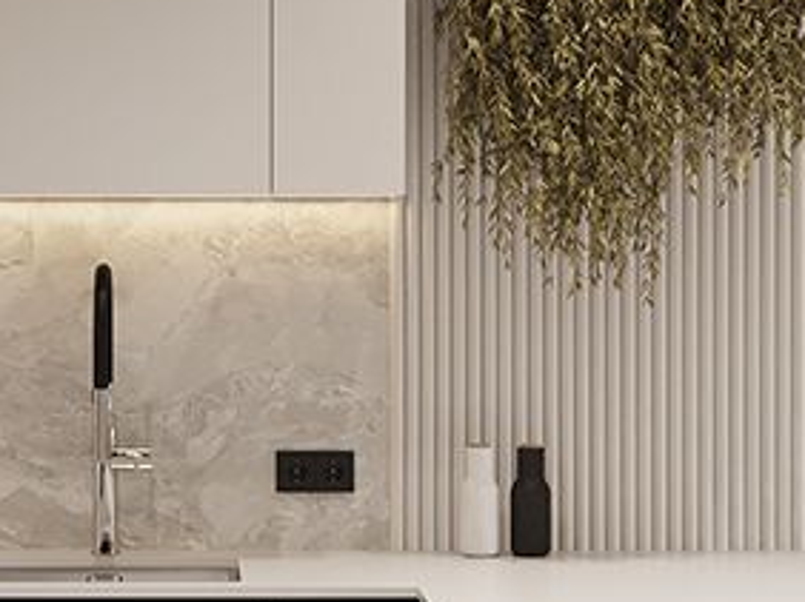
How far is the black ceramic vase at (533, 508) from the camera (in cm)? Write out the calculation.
Edges: (531, 445), (530, 559)
Actual span ≈ 19.3 cm
Span in pixels = √((531 − 530)² + (559 − 445)²) = 114 px
Focal length ≈ 2610 px
Depth = focal length × actual span / span in pixels = 2610 × 19.3 / 114 = 441.9 cm
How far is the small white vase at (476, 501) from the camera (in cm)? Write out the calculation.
Edges: (479, 444), (478, 558)
Actual span ≈ 19.2 cm
Span in pixels = √((479 − 478)² + (558 − 444)²) = 114 px
Depth = focal length × actual span / span in pixels = 2610 × 19.2 / 114 = 439.6 cm
